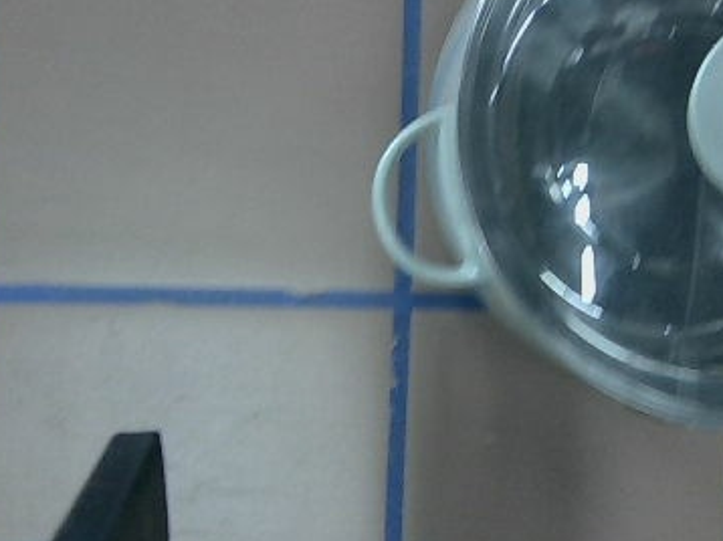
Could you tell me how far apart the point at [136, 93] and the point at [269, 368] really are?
roughly 16.6 cm
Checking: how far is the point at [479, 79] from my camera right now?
roughly 37.8 cm
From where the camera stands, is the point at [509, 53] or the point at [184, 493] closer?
the point at [509, 53]
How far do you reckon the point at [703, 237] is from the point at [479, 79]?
roughly 16.5 cm
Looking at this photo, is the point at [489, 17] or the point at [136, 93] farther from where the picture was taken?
the point at [136, 93]
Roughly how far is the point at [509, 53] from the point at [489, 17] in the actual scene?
roughly 2.5 cm
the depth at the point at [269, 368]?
roughly 52.1 cm
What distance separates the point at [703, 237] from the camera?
roughly 46.9 cm
